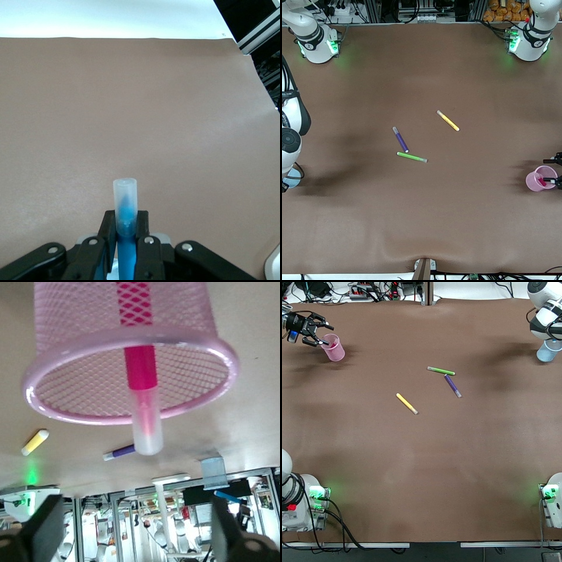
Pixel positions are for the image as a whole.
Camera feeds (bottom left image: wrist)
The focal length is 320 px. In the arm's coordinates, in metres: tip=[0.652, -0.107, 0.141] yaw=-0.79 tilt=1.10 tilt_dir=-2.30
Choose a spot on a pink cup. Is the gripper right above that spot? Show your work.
Pink cup: pixel (80, 296)
Going straight down, the gripper lands at: (109, 292)
Gap right in the image ≈ -0.004 m
Gap up in the image ≈ 0.088 m
Image right, in the arm's axes = (cos(yaw), sin(yaw)) = (cos(-0.79), sin(-0.79)) = (0.704, -0.710)
Image up, in the arm's axes = (-sin(yaw), cos(yaw)) = (0.710, 0.704)
Move = gap right × image right + gap up × image up = -0.004 × (0.704, -0.710) + 0.088 × (0.710, 0.704) = (0.060, 0.065) m
New position = tip + move = (0.652, -0.107) + (0.060, 0.065) = (0.712, -0.042) m
Length of the move = √(0.060² + 0.065²) = 0.088 m
Lined up (within 0.02 m)? 0.088 ≥ 0.02, so no
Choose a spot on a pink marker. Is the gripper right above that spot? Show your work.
Pink marker: pixel (138, 371)
Going straight down, the gripper lands at: (109, 292)
Gap right in the image ≈ 0.010 m
Gap up in the image ≈ 0.036 m, after correcting for the viewing angle (in raw pixels, the point is below the landing spot)
Image right, in the arm's axes = (cos(yaw), sin(yaw)) = (cos(-0.79), sin(-0.79)) = (0.704, -0.710)
Image up, in the arm's axes = (-sin(yaw), cos(yaw)) = (0.710, 0.704)
Move = gap right × image right + gap up × image up = 0.010 × (0.704, -0.710) + 0.036 × (0.710, 0.704) = (0.033, 0.018) m
New position = tip + move = (0.652, -0.107) + (0.033, 0.018) = (0.685, -0.089) m
Length of the move = √(0.033² + 0.018²) = 0.038 m
Lined up (within 0.02 m)? 0.038 ≥ 0.02, so no
